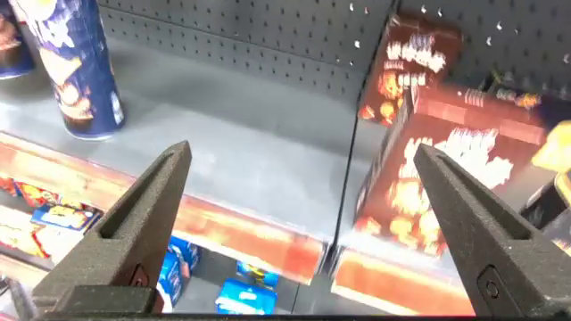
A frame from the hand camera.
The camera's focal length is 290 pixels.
1. Between the surface at x=203, y=77 and the surface at x=465, y=126, which is further from where the shot was taken? Reply in plain English.
Probably the surface at x=203, y=77.
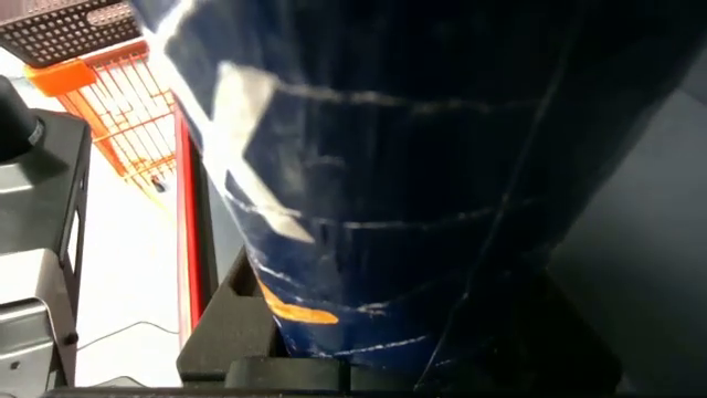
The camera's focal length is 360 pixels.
2. Between the surface at x=20, y=374 and the surface at x=109, y=39, which is further from where the shot was taken? Reply in plain English.
Probably the surface at x=109, y=39.
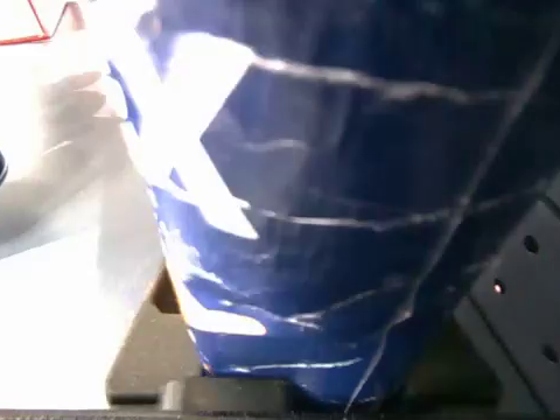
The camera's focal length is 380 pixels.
3. Between the surface at x=40, y=217 and the surface at x=91, y=359, which is further from where the shot was taken? Reply in plain English.
Probably the surface at x=40, y=217.
